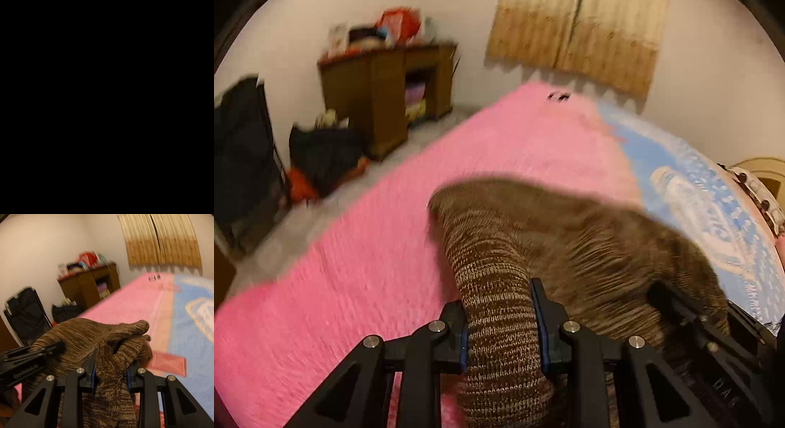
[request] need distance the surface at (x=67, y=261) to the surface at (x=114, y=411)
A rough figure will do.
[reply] ~1.96 meters
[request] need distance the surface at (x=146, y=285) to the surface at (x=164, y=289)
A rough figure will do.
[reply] ~0.13 meters
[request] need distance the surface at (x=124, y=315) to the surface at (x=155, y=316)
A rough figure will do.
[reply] ~0.09 meters
